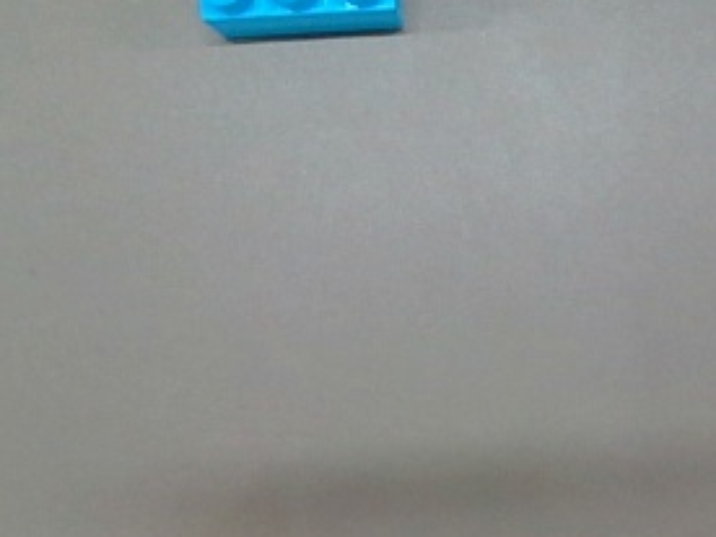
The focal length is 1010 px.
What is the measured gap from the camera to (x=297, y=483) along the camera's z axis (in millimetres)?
543

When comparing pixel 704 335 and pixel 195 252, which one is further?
pixel 195 252

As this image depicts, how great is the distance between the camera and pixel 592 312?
1.711ft

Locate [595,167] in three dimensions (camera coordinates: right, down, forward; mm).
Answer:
(123, -52, 521)

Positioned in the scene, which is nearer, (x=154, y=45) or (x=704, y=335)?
(x=704, y=335)

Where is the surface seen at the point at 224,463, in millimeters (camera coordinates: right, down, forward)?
(-72, 106, 548)

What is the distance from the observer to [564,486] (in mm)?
524

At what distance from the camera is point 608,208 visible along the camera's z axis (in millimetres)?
520

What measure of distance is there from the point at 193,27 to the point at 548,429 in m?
0.28

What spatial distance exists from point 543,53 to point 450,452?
0.697 feet

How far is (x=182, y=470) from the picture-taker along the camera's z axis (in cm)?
55.1

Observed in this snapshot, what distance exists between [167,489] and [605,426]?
0.790 feet

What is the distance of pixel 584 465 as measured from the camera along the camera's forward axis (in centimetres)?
52.3

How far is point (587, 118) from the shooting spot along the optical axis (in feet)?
1.71

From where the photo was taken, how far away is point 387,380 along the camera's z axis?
53.6 centimetres

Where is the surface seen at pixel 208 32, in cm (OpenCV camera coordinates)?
(-7.5, -11.9, 54.6)

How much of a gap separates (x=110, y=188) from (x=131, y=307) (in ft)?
0.21

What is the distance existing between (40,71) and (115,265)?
10.6cm

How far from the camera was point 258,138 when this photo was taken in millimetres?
543

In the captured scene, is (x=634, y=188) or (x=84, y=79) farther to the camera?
(x=84, y=79)

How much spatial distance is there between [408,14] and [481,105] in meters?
0.06
